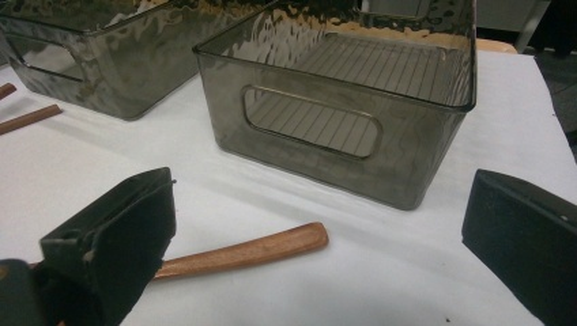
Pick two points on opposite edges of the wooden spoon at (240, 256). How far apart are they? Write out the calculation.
Real size ≈ 1.2 cm
Endpoints: (238, 244), (243, 267)
Apparent size = √((243 - 238)² + (267 - 244)²) = 24 px
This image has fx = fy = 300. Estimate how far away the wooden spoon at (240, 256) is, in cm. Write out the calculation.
Depth = focal length × real size / apparent size = 300 × 1.2 / 24 = 15.0 cm
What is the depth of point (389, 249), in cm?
16.4
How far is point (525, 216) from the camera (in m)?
0.067
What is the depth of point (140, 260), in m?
0.068
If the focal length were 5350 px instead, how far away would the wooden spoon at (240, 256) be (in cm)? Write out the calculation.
Depth = focal length × real size / apparent size = 5350 × 1.2 / 24 = 267.5 cm
